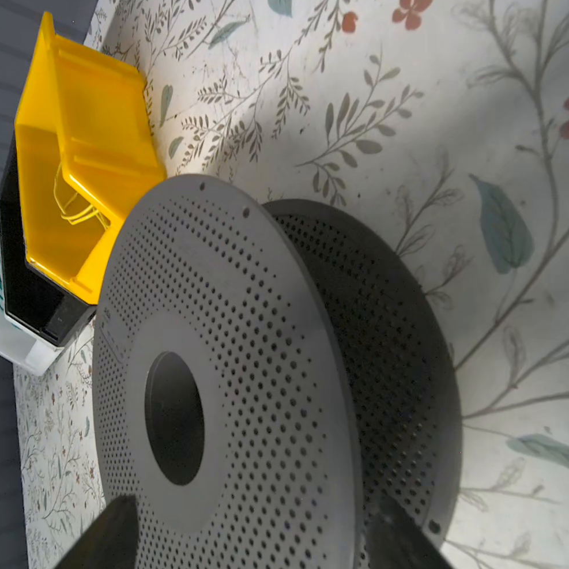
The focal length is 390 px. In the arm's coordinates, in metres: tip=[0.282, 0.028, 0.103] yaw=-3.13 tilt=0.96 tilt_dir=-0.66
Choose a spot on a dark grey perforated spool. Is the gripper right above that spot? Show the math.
Dark grey perforated spool: at (248, 528)
Going straight down, the gripper lands at: (315, 489)
Error right in the image: about -0.029 m
Error up in the image: about -0.020 m
Image right, in the arm's axes = (cos(yaw), sin(yaw)) = (cos(-3.13), sin(-3.13)) = (-1.000, -0.012)
Image up, in the arm's axes = (-sin(yaw), cos(yaw)) = (0.012, -1.000)
Move = error right * image right + error up * image up = -0.029 * (-1.000, -0.012) + (-0.020) * (0.012, -1.000) = (0.029, 0.020) m
New position = tip + move = (0.282, 0.028) + (0.029, 0.020) = (0.311, 0.048) m
Distance to move = sqrt(0.029^2 + 0.020^2) = 0.035 m
Lined up (within 0.02 m)? 0.035 >= 0.02, so no
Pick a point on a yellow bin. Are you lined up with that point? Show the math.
Yellow bin: at (87, 160)
Going straight down, the gripper lands at: (315, 489)
Error right in the image: about -0.187 m
Error up in the image: about 0.147 m
Image right, in the arm's axes = (cos(yaw), sin(yaw)) = (cos(-3.13), sin(-3.13)) = (-1.000, -0.012)
Image up, in the arm's axes = (-sin(yaw), cos(yaw)) = (0.012, -1.000)
Move = error right * image right + error up * image up = -0.187 * (-1.000, -0.012) + 0.147 * (0.012, -1.000) = (0.189, -0.145) m
New position = tip + move = (0.282, 0.028) + (0.189, -0.145) = (0.471, -0.117) m
Distance to move = sqrt(0.189^2 + (-0.145)^2) = 0.238 m
Lined up (within 0.02 m)? 0.238 >= 0.02, so no
